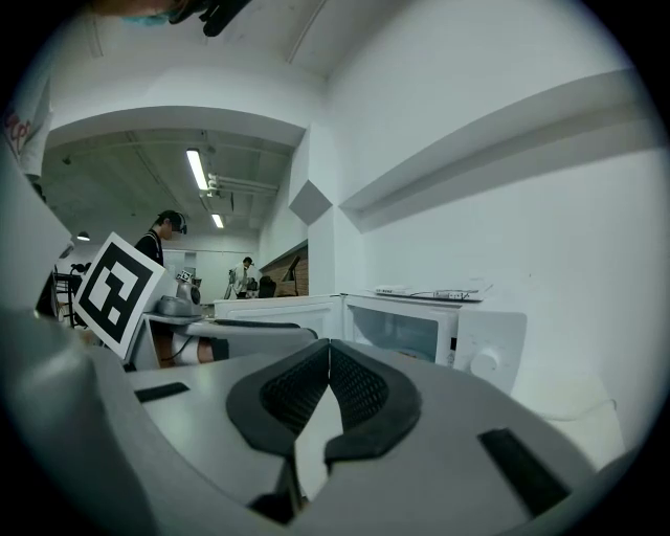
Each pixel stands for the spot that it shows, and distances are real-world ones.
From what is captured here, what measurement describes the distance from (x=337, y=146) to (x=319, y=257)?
76.6 cm

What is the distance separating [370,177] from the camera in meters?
0.660

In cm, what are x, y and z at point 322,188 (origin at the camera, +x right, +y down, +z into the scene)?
(-6.9, -44.4, 86.8)

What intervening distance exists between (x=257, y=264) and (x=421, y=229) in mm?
5537

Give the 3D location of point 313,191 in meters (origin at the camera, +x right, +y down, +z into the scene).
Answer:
(-0.126, -0.441, 0.887)

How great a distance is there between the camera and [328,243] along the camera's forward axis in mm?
924

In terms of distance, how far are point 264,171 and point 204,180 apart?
116.9 centimetres

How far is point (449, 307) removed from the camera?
0.750 feet

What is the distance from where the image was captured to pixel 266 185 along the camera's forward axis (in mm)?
2836

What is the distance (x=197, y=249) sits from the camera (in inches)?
172.10

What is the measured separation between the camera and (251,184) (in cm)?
272.3

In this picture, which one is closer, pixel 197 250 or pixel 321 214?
pixel 321 214

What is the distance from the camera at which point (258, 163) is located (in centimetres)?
254.7

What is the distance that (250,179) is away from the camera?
3029mm

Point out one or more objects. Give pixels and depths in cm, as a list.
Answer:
- microwave (430, 330): 50.0 cm

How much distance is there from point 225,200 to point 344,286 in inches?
150.45

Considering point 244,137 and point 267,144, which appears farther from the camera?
point 267,144

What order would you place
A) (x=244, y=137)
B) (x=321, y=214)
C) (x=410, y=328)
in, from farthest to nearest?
(x=244, y=137) → (x=321, y=214) → (x=410, y=328)
